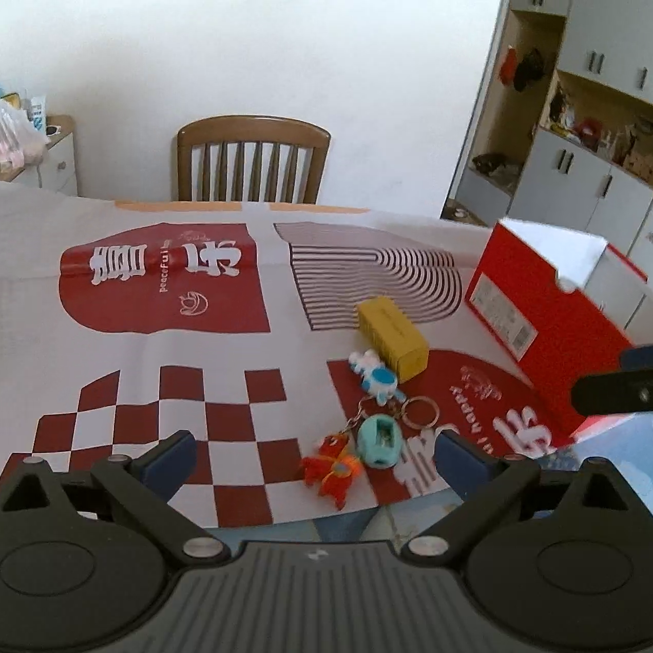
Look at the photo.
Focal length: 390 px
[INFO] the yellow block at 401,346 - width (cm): 4
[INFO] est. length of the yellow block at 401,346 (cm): 8
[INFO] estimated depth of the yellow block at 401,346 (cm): 30
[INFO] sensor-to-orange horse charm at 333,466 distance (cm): 23
